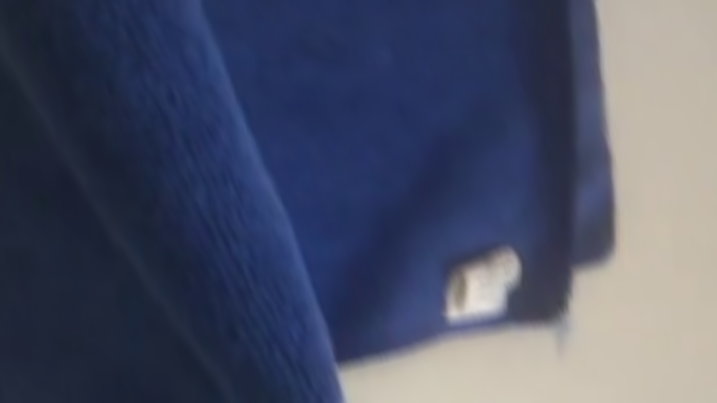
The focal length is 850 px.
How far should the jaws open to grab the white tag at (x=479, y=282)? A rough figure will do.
2 cm
